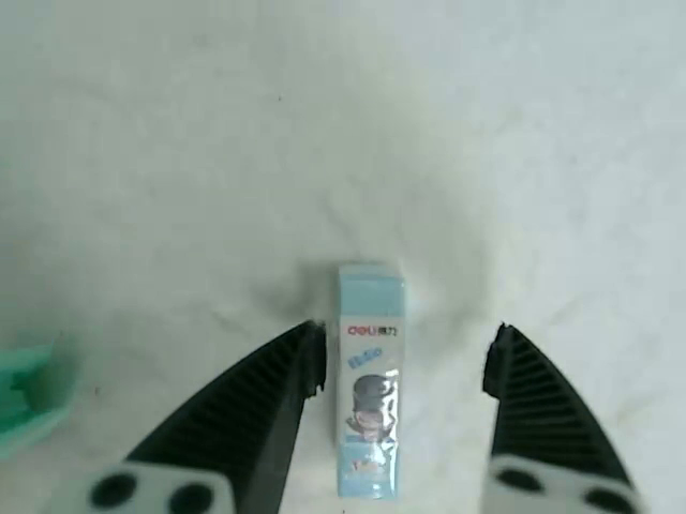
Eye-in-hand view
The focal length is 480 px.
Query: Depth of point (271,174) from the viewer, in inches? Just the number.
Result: 5.4
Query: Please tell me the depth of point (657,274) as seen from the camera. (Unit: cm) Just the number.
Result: 14.4
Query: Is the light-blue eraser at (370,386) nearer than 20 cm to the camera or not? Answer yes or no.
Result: yes
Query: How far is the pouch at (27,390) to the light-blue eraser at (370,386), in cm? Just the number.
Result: 10.4
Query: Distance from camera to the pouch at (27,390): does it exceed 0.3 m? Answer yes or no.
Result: no
